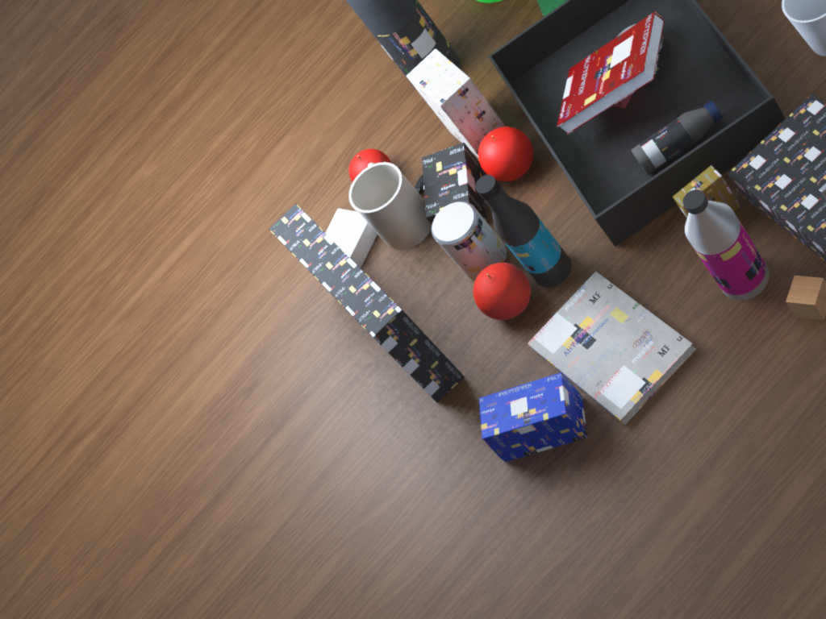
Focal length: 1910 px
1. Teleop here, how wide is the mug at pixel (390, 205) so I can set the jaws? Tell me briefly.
Somewhere near 9 cm.
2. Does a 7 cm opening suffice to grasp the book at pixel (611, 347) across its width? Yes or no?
No.
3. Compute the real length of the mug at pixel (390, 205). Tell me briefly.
Estimated 14 cm.
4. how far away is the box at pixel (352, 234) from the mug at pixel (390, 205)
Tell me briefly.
~12 cm
